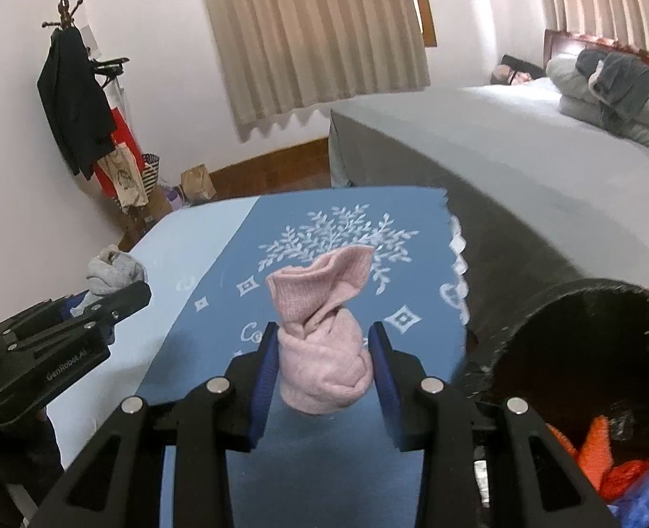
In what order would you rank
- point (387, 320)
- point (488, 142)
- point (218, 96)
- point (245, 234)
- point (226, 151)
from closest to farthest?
point (387, 320) → point (245, 234) → point (488, 142) → point (218, 96) → point (226, 151)

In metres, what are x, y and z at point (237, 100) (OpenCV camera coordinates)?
(-0.604, -1.129, 1.734)

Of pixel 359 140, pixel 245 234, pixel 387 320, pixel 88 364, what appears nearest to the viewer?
pixel 88 364

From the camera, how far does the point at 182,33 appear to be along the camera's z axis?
135.3cm

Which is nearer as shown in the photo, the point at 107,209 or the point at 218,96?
the point at 107,209

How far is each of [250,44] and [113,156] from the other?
1.162 meters

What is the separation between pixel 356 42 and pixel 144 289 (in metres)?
2.171

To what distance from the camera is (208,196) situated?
2010 mm

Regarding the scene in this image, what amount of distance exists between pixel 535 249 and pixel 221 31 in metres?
2.119

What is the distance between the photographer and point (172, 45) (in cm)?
138.3

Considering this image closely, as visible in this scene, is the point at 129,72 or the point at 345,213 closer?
the point at 345,213

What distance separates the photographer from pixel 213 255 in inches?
16.47

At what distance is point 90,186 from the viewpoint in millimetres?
1222

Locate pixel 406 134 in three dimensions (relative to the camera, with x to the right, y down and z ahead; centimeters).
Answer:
(27.3, -43.3, 88.0)

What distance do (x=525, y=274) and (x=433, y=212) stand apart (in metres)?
0.257

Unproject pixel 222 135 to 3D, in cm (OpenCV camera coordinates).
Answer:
(-75.0, -94.3, 190.1)

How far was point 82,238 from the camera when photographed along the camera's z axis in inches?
44.57

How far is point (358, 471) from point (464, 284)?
231 mm

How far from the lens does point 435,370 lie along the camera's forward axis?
0.213 metres

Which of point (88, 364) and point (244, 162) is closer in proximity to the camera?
point (88, 364)

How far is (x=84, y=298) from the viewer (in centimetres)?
15.2

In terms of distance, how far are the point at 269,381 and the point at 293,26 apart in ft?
7.105

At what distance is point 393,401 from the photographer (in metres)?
0.079
